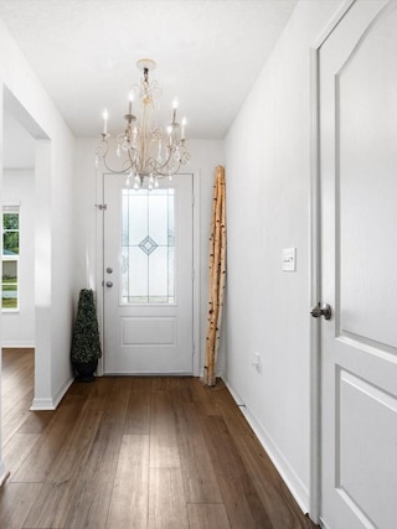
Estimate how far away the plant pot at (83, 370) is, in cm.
378.9
